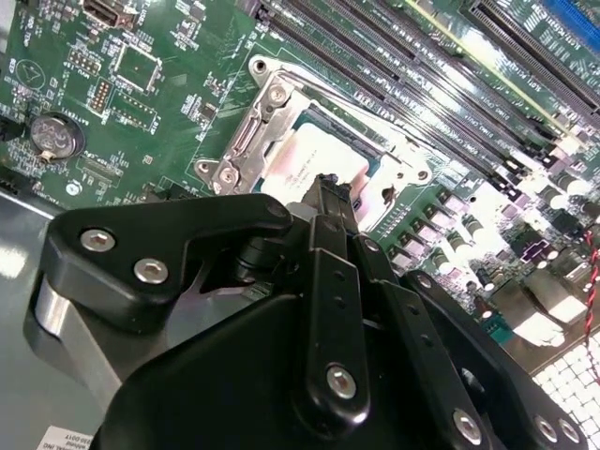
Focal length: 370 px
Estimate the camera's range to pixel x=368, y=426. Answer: 66 millimetres
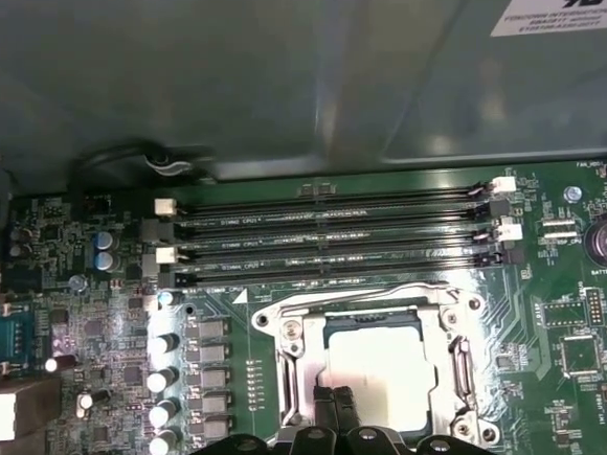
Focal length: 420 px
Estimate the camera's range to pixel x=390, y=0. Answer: 83 millimetres
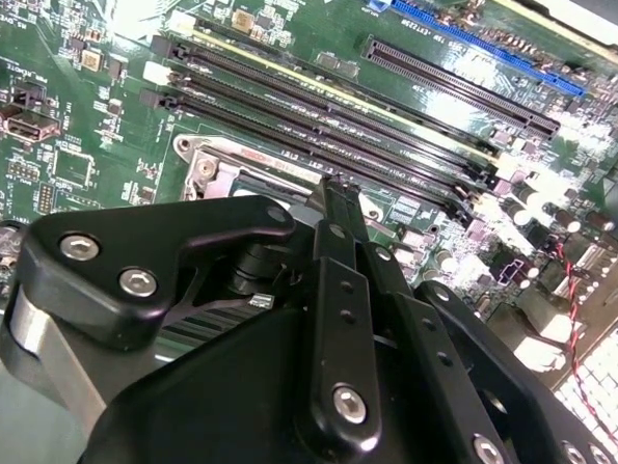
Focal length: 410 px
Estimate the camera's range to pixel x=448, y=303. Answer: 115 millimetres
